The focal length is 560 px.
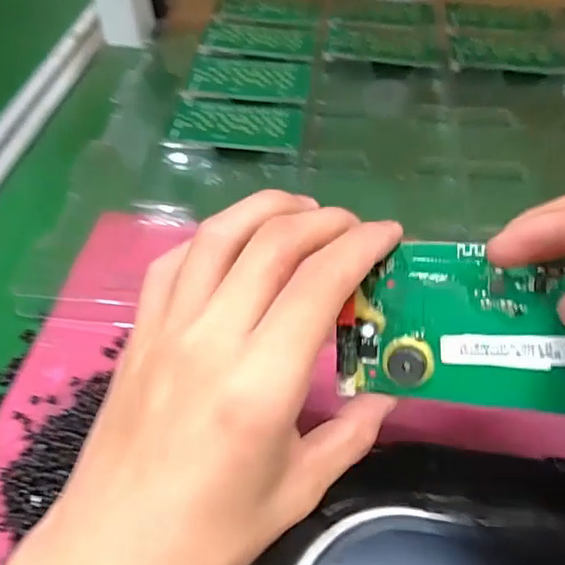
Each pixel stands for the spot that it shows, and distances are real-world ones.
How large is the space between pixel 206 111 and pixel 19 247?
7.25 inches

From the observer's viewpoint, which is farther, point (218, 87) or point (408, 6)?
point (408, 6)

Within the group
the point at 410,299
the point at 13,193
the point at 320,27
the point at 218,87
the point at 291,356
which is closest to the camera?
the point at 291,356

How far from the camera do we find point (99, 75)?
0.52 metres

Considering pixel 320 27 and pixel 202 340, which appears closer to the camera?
pixel 202 340

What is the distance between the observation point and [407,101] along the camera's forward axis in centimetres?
48.0

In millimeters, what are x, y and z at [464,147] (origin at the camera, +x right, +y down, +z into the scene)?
(143, -106, 442)

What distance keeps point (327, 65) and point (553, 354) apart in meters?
0.39

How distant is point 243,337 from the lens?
167 millimetres

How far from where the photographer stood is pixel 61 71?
53.3 cm

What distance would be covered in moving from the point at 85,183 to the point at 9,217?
58mm

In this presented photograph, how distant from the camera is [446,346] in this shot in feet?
0.68

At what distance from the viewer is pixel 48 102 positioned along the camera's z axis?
1.646 feet

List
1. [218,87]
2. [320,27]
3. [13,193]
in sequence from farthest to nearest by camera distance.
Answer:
[320,27], [218,87], [13,193]

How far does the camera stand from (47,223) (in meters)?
0.40

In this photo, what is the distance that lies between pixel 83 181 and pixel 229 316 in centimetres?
28.8

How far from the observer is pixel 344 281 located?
0.17 m

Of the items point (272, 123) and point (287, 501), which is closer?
point (287, 501)

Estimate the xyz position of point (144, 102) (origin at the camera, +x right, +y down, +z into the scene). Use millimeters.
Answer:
(-115, -150, 471)

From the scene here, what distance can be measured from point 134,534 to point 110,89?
0.42 meters

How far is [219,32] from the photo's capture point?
1.790 feet

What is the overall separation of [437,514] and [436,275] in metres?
0.13

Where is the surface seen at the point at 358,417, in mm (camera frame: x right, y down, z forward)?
(28, 50, 207)
